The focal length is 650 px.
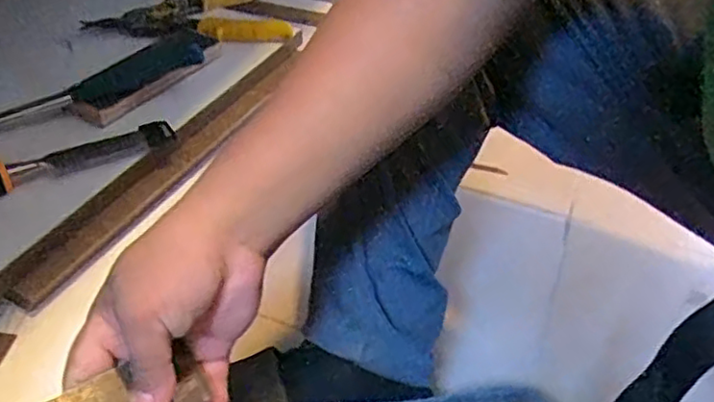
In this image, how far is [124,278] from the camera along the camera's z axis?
0.34m

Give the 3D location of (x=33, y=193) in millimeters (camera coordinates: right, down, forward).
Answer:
(-270, -6, 517)

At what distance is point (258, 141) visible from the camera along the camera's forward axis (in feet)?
1.16

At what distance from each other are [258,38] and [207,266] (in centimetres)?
43.1

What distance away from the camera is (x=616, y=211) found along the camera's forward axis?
809 mm

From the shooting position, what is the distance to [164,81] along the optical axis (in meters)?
0.61

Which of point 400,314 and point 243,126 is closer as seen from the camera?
point 400,314

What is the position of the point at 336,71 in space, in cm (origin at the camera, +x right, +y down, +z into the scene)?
(-1.2, -7.2, 36.4)

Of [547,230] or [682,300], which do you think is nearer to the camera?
[682,300]

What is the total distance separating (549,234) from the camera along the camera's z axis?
2.584ft

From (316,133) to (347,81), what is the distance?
0.111ft

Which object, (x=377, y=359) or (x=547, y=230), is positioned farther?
(x=547, y=230)

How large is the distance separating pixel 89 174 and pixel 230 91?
0.548ft

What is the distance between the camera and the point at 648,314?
2.300ft

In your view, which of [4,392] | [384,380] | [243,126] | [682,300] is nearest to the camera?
[4,392]

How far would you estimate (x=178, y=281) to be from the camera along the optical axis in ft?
1.09

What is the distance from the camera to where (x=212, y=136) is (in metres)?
0.61

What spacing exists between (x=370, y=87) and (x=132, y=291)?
16.9cm

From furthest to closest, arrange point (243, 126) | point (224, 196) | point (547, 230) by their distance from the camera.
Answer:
point (547, 230) > point (243, 126) > point (224, 196)

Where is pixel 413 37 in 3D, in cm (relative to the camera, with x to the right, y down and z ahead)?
(3.0, -9.0, 36.1)

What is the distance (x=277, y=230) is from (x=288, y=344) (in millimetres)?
294

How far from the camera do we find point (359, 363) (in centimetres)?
51.3

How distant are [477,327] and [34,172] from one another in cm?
45.0
